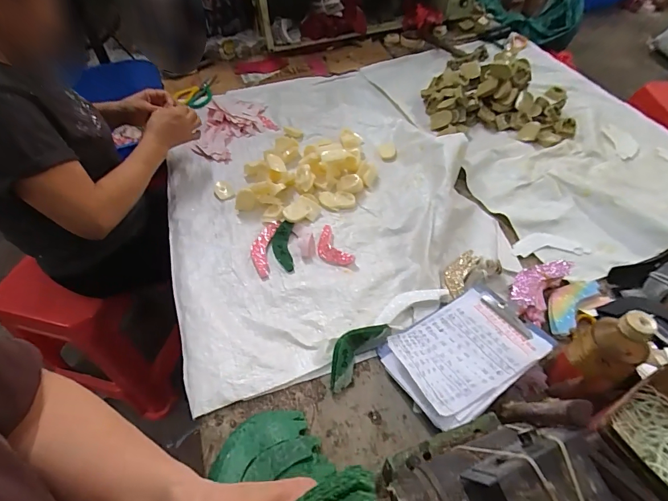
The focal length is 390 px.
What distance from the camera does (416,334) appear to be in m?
0.60

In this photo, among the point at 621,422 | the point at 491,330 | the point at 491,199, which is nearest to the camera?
the point at 621,422

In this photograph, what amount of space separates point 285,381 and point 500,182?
2.120 ft

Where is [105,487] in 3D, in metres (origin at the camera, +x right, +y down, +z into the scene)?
(-0.146, 0.151, 0.247)

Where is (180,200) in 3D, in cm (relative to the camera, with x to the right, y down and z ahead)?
(-33.5, -11.0, 84.6)

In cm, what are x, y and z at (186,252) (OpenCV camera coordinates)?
(-27.9, 0.4, 73.3)

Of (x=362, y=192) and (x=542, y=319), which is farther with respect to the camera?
(x=362, y=192)

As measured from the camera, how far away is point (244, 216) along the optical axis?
0.82 metres

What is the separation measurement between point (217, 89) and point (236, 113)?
0.876 feet

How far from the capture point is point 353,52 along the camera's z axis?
1.31 m

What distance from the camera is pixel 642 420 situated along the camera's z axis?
1.488ft

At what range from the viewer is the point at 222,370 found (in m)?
0.58

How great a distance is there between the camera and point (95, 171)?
2.232 feet

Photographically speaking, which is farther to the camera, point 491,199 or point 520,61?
point 520,61

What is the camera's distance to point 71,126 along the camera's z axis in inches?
26.15

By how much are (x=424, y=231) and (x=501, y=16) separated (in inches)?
91.13

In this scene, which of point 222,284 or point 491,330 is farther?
point 222,284

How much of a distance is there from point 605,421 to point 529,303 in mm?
223

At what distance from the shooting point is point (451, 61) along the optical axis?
1221 millimetres

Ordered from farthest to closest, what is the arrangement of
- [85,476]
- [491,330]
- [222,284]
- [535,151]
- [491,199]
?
[535,151], [491,199], [222,284], [491,330], [85,476]

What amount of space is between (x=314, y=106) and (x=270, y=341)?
65.1 cm

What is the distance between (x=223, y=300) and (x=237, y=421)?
0.668 ft

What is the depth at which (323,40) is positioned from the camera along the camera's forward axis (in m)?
1.27
